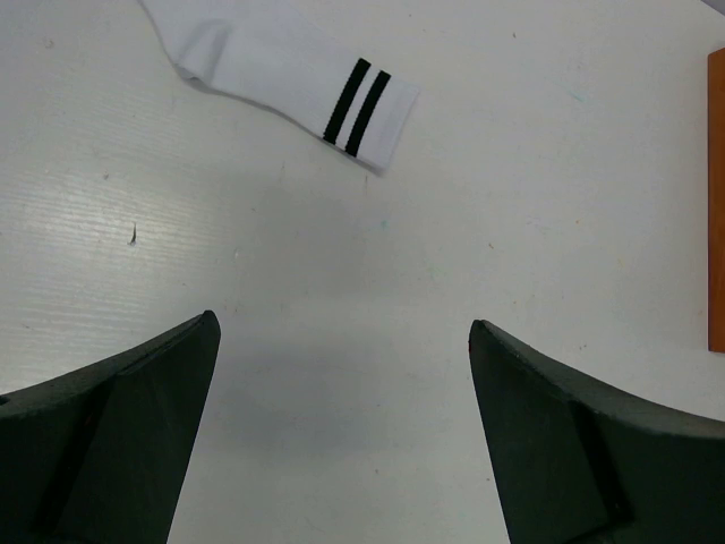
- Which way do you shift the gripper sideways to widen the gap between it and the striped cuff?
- left
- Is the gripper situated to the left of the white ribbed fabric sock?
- no
